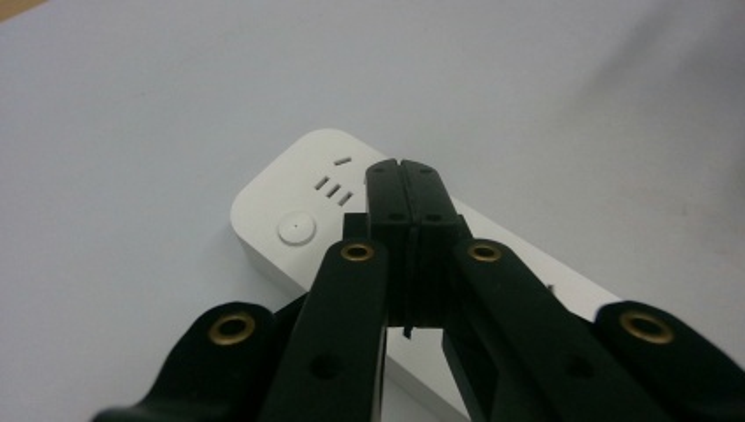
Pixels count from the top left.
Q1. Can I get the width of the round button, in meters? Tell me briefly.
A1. Approximately 0.014 meters.

